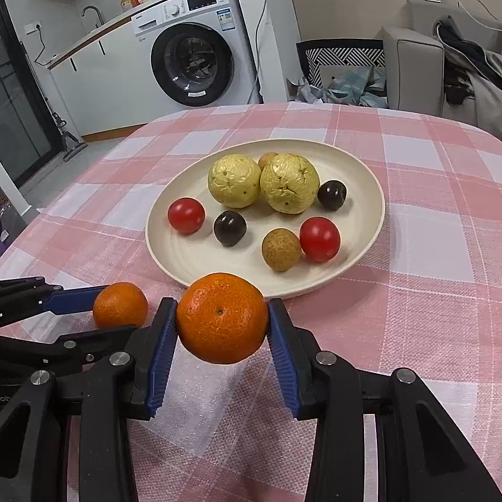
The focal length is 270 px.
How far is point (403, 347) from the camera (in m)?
0.13
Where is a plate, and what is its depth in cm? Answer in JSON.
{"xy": [187, 258], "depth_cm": 21.8}
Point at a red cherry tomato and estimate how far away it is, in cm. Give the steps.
Position in the image: (319, 232)
Edges: (312, 217), (327, 260)
Apparent span = sqrt((327 - 312)^2 + (260 - 217)^2) = 46 px
True span ≈ 3.0 cm
Distance = focal length * true span / apparent span = 270 * 3.0 / 46 = 17.6 cm
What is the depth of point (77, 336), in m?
0.13
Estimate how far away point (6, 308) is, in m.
0.15
